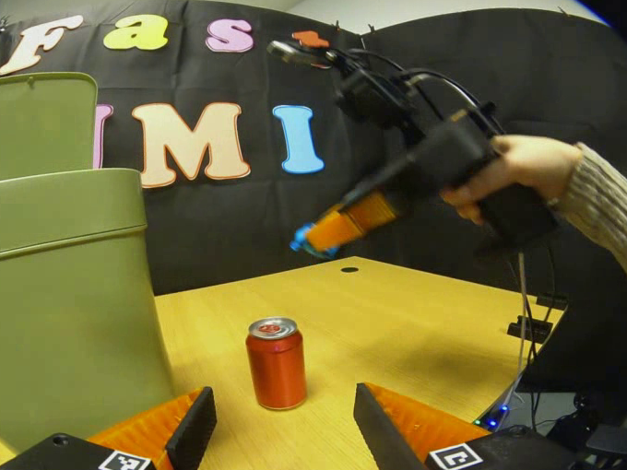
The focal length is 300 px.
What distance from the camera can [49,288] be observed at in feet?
0.35

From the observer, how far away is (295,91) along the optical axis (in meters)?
0.92

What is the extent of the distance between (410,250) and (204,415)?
1.04m

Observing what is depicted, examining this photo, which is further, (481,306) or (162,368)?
(481,306)

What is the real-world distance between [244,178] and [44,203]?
0.73 meters

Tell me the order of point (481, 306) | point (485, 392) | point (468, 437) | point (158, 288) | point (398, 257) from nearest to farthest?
point (468, 437) < point (485, 392) < point (481, 306) < point (158, 288) < point (398, 257)

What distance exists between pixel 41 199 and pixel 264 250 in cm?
75.5

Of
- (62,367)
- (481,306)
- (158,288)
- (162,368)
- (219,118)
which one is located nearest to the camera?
(62,367)

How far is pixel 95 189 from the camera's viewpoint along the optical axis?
128mm

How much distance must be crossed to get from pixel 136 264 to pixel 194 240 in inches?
24.28

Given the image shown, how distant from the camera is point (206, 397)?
0.12 m

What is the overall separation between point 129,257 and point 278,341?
0.16m

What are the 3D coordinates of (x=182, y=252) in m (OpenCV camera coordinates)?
(-0.349, 0.048, 0.719)

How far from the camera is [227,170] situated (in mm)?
784

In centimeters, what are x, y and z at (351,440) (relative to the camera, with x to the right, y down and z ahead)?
(4.4, 22.1, 21.2)

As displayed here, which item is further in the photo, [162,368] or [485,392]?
[485,392]

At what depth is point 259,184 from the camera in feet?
2.76

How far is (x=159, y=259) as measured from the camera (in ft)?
2.24

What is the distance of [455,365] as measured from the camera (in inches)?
12.98

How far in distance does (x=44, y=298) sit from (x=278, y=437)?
0.822 ft

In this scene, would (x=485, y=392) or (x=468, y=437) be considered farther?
(x=485, y=392)

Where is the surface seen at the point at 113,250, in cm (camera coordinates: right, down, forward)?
(-11.6, 0.8, 14.1)

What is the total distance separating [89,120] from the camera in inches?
9.26
